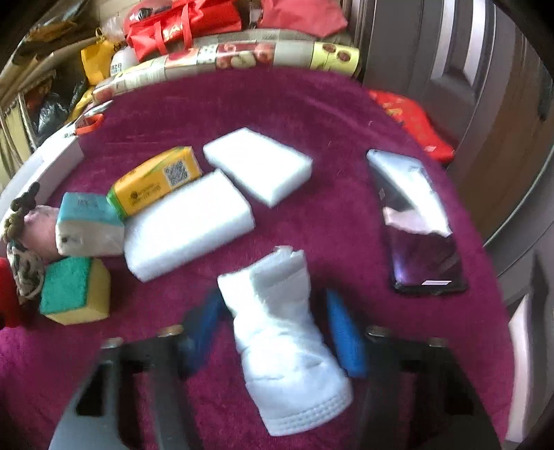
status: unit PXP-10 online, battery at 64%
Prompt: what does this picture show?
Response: a gripper's blurry fingers are on either side of a soft-looking white item, with a dark phone, white blocks and small colourful boxes lying nearby.

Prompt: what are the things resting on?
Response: they're on a table with a dark purple-maroon covering.

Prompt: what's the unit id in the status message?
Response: PXP-10

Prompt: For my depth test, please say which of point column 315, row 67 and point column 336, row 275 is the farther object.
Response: Point column 315, row 67

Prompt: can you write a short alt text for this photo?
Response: gripper above a cluttered table

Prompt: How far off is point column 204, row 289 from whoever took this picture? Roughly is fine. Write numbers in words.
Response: One hundred nineteen millimetres

